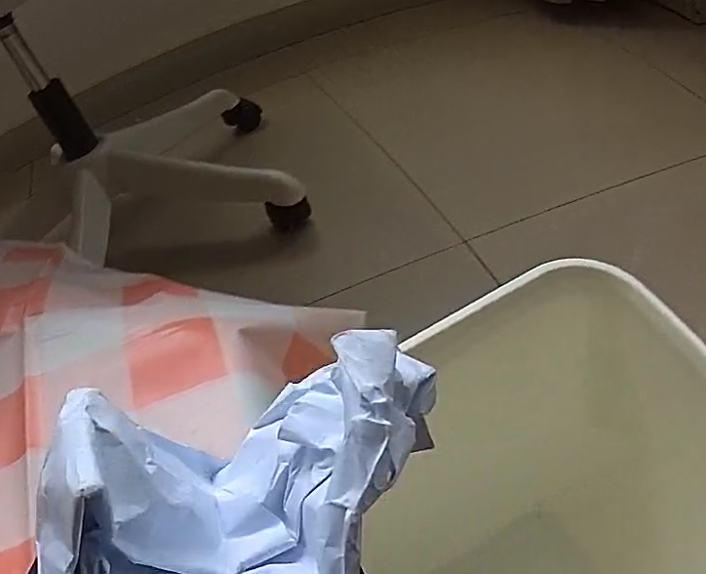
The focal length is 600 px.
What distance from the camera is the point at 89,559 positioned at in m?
0.082

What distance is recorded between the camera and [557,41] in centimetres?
108.9

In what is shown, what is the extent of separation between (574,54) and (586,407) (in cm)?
90.6

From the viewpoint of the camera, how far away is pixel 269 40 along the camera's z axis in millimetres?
1250

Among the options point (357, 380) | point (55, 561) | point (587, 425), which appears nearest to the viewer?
point (55, 561)

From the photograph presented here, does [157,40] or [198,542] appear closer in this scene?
[198,542]

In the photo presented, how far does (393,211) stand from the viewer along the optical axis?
799 mm

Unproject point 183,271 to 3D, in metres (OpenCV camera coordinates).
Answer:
(-0.224, -0.023, 0.785)

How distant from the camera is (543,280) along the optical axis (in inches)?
12.55

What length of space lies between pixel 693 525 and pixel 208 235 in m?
0.699

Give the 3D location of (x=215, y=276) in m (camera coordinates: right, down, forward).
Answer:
(-0.175, -0.015, 0.766)

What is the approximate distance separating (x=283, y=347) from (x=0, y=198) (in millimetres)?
1028

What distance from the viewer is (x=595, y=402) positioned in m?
0.363

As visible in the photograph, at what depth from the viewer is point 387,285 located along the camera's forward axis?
2.313ft

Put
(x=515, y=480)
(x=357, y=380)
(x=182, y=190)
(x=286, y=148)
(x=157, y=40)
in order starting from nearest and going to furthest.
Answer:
(x=357, y=380) < (x=515, y=480) < (x=182, y=190) < (x=286, y=148) < (x=157, y=40)

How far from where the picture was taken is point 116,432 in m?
0.091

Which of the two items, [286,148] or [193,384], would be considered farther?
[286,148]

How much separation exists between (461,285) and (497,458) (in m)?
0.325

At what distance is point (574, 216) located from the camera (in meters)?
0.744

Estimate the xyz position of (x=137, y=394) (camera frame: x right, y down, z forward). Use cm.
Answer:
(-11.8, 5.8, 31.2)

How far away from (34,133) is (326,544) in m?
1.312

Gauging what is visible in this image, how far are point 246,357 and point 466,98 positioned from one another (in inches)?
30.97

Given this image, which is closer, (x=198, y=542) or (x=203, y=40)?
(x=198, y=542)
